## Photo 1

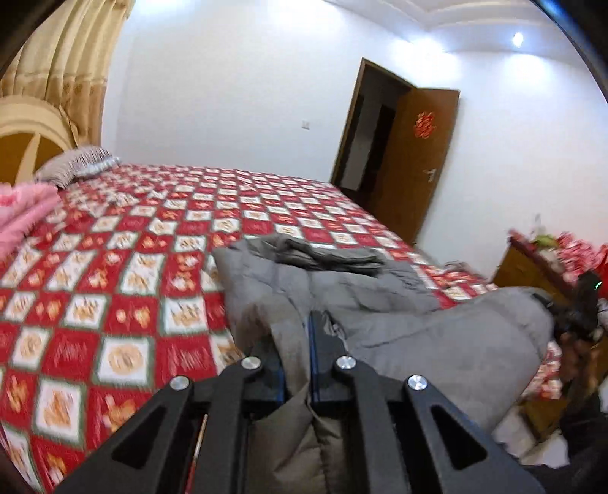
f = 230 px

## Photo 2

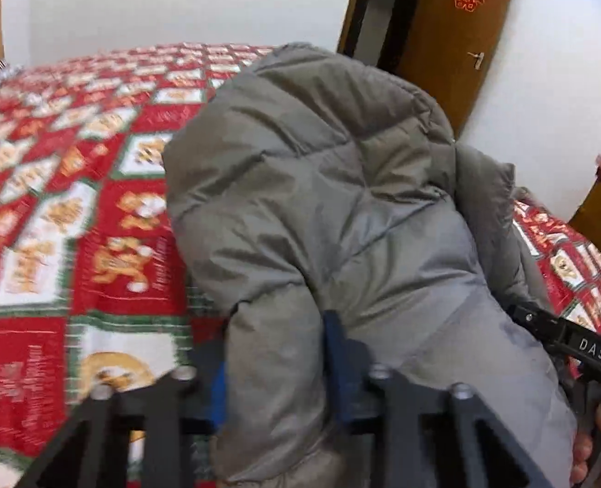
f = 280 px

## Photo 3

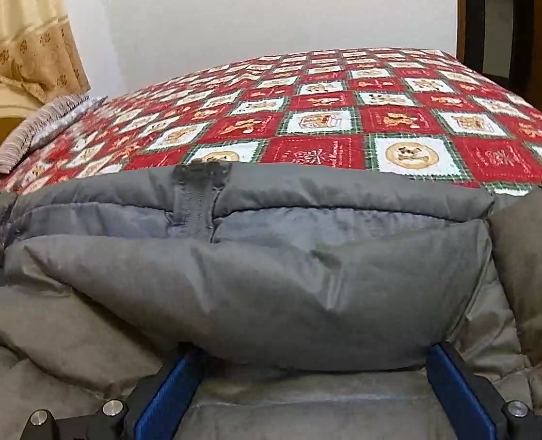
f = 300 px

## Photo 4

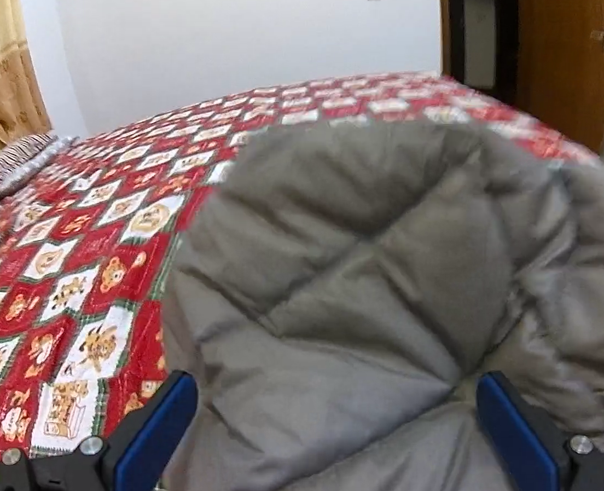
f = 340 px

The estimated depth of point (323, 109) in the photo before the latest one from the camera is 0.4 m.
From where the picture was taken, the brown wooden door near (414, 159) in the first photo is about 2.3 m away.
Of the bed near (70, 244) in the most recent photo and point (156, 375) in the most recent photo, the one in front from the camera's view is point (156, 375) in the most recent photo.
